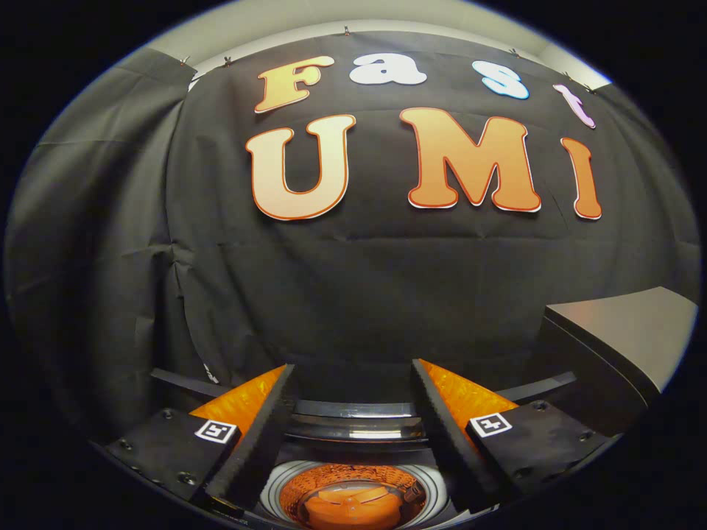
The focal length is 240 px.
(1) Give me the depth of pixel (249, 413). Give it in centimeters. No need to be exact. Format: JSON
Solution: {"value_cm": 8}
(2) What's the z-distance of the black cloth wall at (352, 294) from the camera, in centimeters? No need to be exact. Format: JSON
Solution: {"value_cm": 63}
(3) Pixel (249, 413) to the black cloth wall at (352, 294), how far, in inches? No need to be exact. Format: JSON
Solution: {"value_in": 21}
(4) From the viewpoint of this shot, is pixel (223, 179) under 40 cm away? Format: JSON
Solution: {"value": false}
